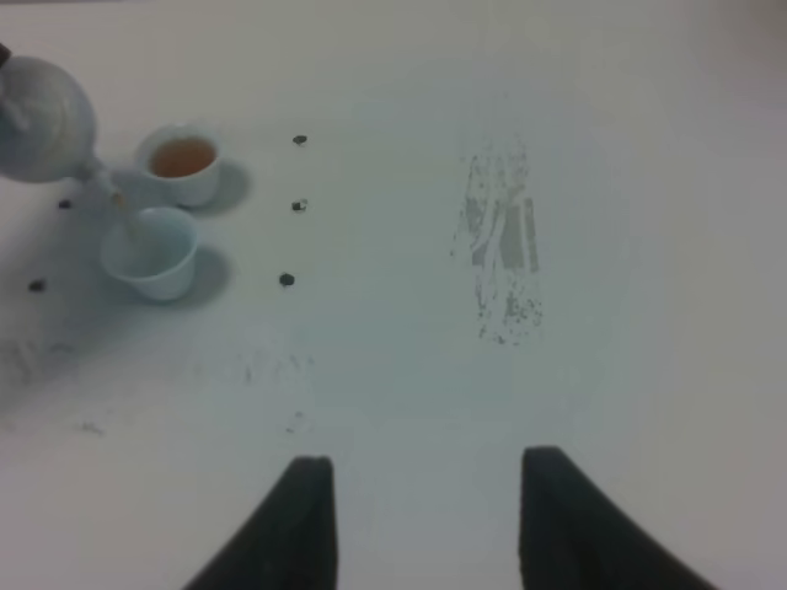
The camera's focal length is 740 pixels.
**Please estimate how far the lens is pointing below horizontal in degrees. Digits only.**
51

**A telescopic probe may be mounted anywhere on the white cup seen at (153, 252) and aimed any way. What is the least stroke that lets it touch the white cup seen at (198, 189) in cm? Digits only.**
2.7

